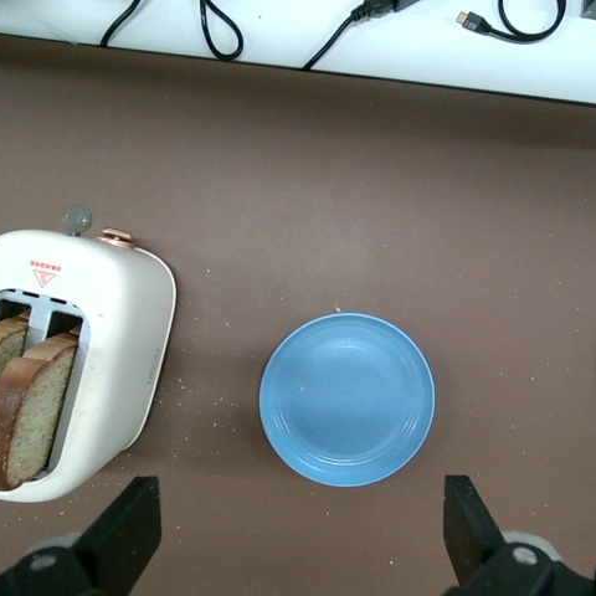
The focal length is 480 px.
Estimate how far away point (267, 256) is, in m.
0.556
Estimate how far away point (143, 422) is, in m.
0.534
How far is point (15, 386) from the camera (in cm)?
32.4
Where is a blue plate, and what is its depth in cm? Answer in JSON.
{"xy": [348, 390], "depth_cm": 56.2}
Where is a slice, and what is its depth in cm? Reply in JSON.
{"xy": [25, 406], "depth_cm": 33.1}
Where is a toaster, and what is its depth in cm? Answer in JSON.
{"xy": [102, 284], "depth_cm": 38.6}
